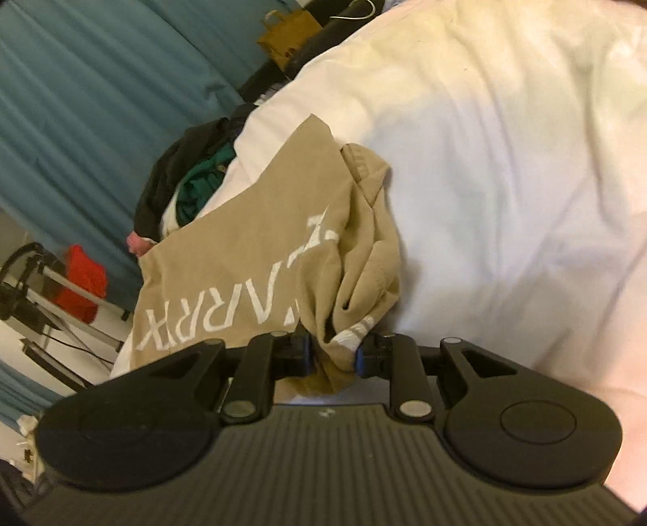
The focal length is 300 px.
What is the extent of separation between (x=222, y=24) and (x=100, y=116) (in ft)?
2.559

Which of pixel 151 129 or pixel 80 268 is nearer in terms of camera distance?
pixel 80 268

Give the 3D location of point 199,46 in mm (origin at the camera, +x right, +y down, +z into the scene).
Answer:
(-641, -1030, 1122)

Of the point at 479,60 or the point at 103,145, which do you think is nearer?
the point at 479,60

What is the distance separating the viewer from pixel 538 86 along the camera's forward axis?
5.58 inches

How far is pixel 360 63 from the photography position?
0.291 metres

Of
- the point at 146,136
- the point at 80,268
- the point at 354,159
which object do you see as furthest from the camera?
the point at 146,136

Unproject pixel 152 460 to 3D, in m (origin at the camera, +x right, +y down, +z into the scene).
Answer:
(-0.031, 0.036, 0.037)

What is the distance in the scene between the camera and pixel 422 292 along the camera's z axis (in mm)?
144

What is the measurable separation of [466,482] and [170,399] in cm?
6.2

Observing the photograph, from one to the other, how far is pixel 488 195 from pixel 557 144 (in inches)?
2.19

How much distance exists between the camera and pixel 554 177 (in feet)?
0.399

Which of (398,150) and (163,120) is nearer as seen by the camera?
(398,150)

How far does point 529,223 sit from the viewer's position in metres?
0.124

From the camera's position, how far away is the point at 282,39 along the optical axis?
1065 millimetres

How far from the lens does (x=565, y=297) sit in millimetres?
99

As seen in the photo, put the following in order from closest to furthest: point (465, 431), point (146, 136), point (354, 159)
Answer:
1. point (465, 431)
2. point (354, 159)
3. point (146, 136)

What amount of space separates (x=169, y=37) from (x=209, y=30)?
219 millimetres

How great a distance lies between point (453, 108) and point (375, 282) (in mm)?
143

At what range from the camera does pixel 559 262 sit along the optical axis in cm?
10.7

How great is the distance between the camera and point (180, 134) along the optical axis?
3.862 feet

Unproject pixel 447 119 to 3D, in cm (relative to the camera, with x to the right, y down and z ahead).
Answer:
(7.9, -9.2, 17.9)

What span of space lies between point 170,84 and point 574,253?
150.2 centimetres
